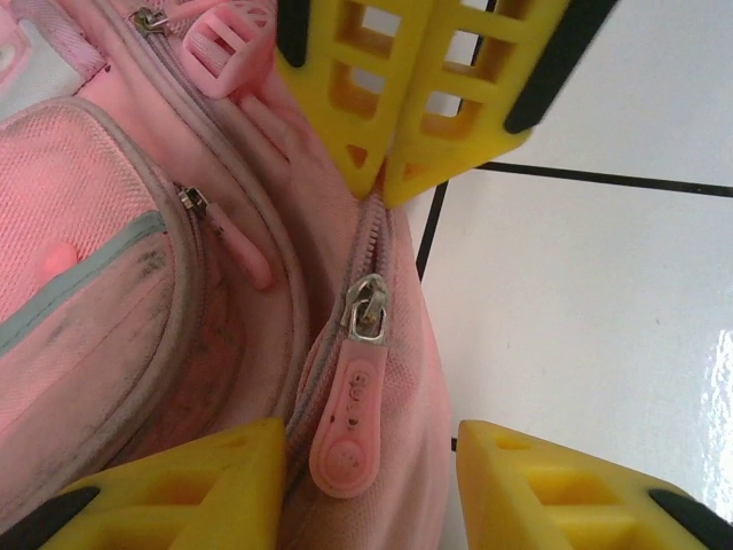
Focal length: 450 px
A tight bounding box around the grey-green strip must grow to also include the zip slider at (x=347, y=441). Which side edge has to be pushed outward, the right or left one?

right

If the gripper slid straight sideways into the grey-green strip, which side of the grey-green strip, as the camera sees it, would not take the hit, right or left?

left

If detections are sorted by top-left-origin y in ascending order, which comes first, the grey-green strip or the zip slider?

the grey-green strip

Adding atmospheric haze in post, where far objects fade toward gray, which of the grey-green strip or the zip slider would fade more toward gray?

the grey-green strip

Which statement about distance from the camera is true: the zip slider is nearer or the grey-green strip is nearer?

the zip slider is nearer

